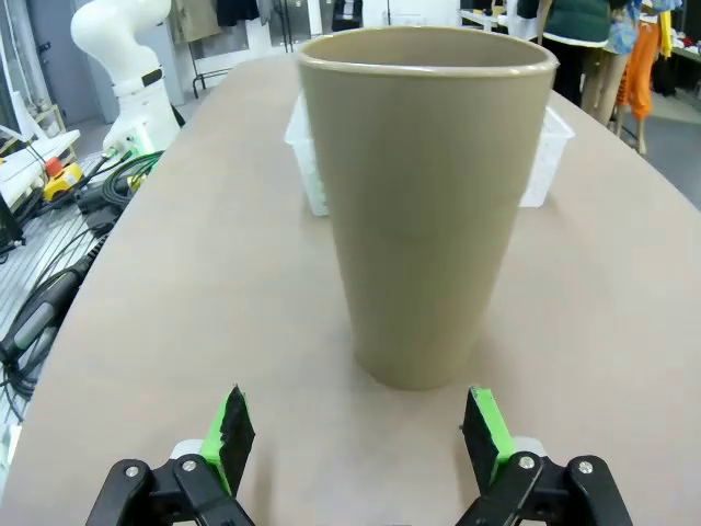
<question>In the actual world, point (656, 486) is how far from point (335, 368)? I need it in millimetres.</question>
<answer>~187 mm.</answer>
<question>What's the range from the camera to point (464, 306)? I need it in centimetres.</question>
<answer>~15.1 cm.</answer>
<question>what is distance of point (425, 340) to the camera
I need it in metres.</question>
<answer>~0.164 m.</answer>
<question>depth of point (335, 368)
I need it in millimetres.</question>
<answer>~212 mm.</answer>
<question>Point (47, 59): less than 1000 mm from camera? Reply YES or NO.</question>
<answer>NO.</answer>
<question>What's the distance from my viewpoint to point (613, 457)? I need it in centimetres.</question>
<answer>~15.5 cm.</answer>
